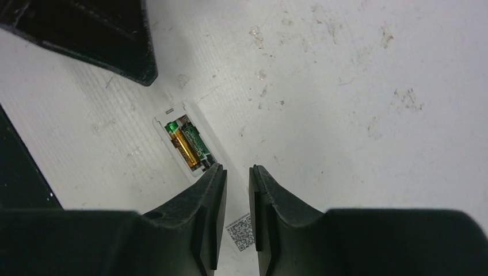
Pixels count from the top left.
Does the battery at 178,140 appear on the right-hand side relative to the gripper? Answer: No
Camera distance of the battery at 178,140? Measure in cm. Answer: Approx. 21.1 centimetres
